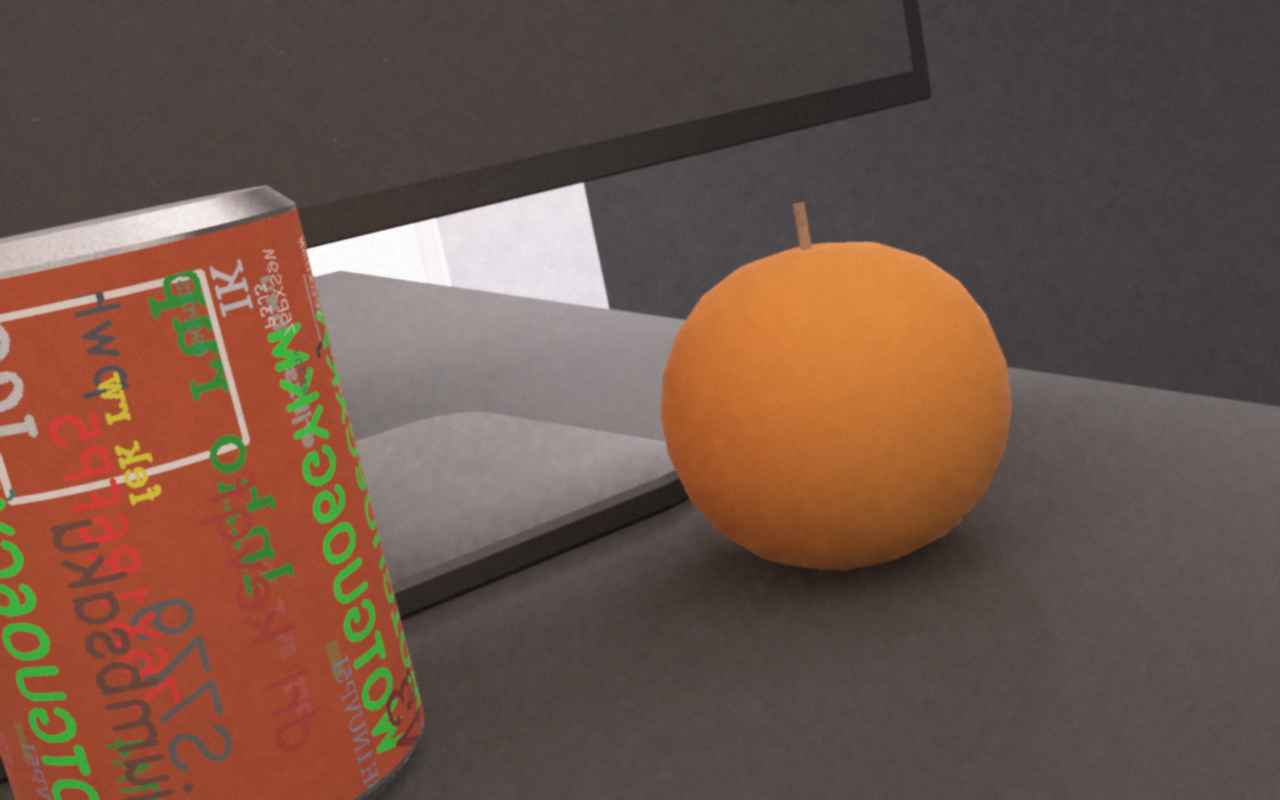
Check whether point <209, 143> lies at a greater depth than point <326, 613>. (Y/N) Y
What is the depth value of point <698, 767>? 23.5cm
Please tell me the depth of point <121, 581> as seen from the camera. 21.5cm
